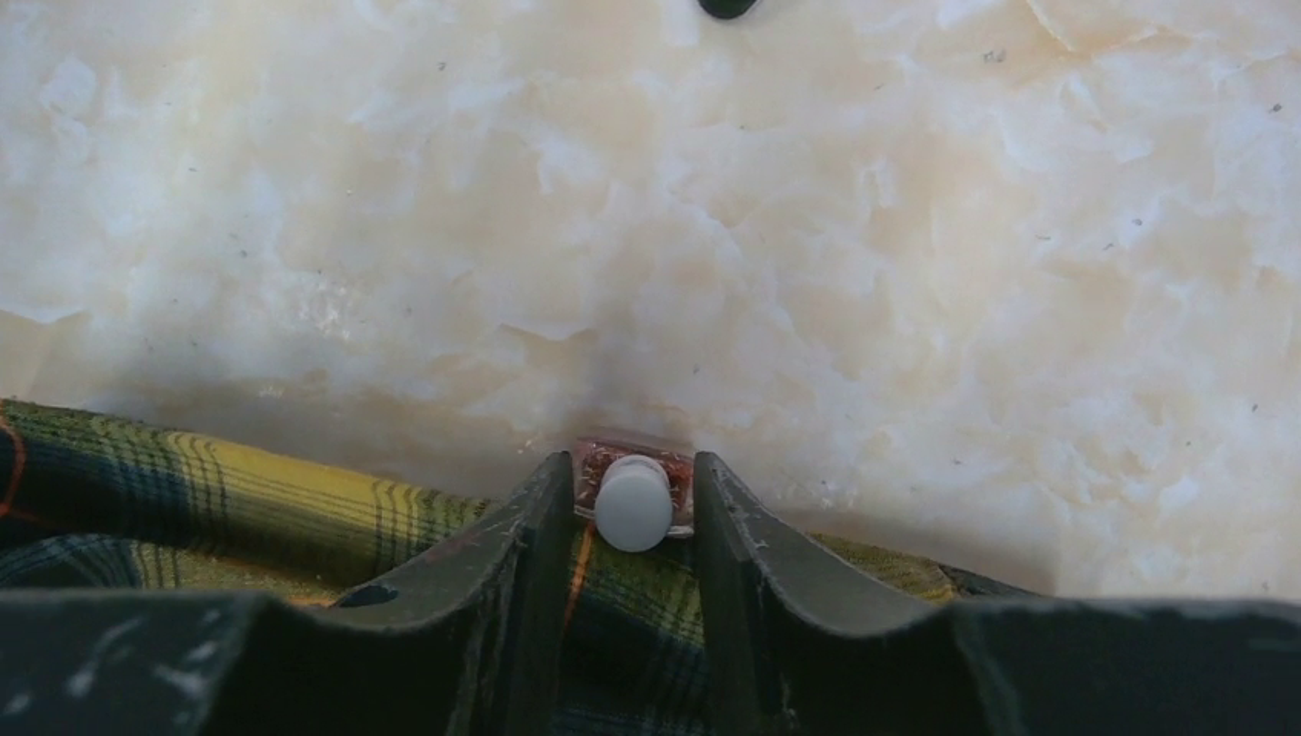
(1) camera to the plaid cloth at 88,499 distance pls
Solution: Relative to the camera, the plaid cloth at 88,499 sits at a depth of 16 centimeters.
